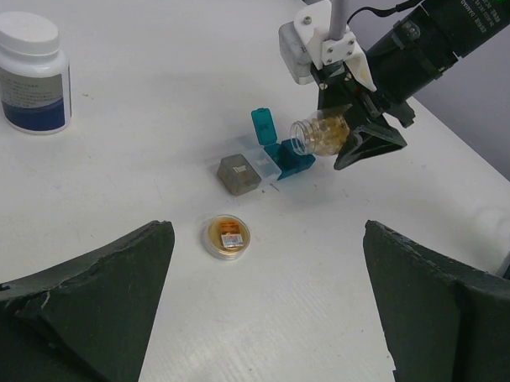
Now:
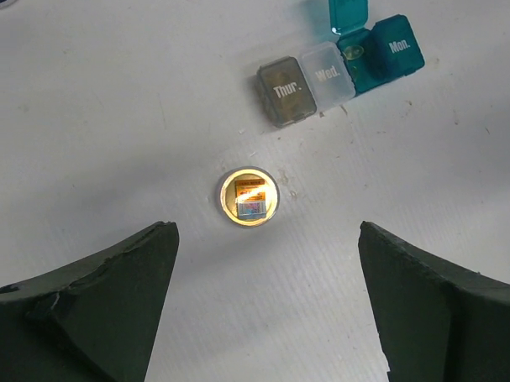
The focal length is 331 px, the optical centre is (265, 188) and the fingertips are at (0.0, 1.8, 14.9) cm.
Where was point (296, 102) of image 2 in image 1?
[247, 177]
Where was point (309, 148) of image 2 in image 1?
[260, 210]
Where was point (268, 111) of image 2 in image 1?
[229, 185]
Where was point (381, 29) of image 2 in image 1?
[287, 143]
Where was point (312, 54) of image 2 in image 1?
[251, 152]
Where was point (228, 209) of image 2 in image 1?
[214, 242]
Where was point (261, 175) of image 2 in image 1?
[234, 218]
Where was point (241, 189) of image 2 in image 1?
[222, 226]
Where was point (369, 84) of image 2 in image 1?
[287, 172]
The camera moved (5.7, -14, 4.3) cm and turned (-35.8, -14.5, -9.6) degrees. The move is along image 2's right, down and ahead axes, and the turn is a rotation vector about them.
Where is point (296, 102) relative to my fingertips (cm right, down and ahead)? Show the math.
Same point in image 1: (247, 177)
Lens distortion: small
With the camera's turn undone = (247, 177) rotated by (35.8, 14.5, 9.6) degrees = (365, -67)
Shift in y = -67 - 102 = -169 px
Pixels from centre = -67 - 188 = -255 px
Depth = (focal length · move down - pixels from centre · move ahead) / shift = (331 · (-14) - (-255) · 4.3) / (-169) = (-4634 - (-1096.5)) / (-169) = -3537.5 / (-169) = 20.9 cm
Right of the camera = (x - centre x) · depth / focal length = (296 - 265) · 20.9 / 331 = 2.0 cm
Down from the camera = (y - centre y) · depth / focal length = (102 - 188) · 20.9 / 331 = -5.4 cm
Offset = (right, down, depth) - fingertips = (2.0, -5.4, 20.9) - (0.0, 1.8, 14.9) = (2.0, -7.2, 6.0) cm
Would closing now pinch that exact spot? no
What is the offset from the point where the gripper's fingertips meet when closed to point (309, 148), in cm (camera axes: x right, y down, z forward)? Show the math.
Same point in image 1: (260, 210)
Lens distortion: small
With the camera's turn undone = (260, 210) rotated by (35.8, 14.5, 9.6) degrees = (371, -15)
Shift in y = -15 - 148 = -163 px
Pixels from centre = -15 - 188 = -203 px
Depth = (focal length · move down - pixels from centre · move ahead) / shift = (331 · (-14) - (-203) · 4.3) / (-163) = (-4634 - (-872.9)) / (-163) = -3761.1 / (-163) = 23.1 cm
Right of the camera = (x - centre x) · depth / focal length = (309 - 265) · 23.1 / 331 = 3.1 cm
Down from the camera = (y - centre y) · depth / focal length = (148 - 188) · 23.1 / 331 = -2.8 cm
Offset = (right, down, depth) - fingertips = (3.1, -2.8, 23.1) - (0.0, 1.8, 14.9) = (3.1, -4.6, 8.2) cm
Would closing now pinch that exact spot? no
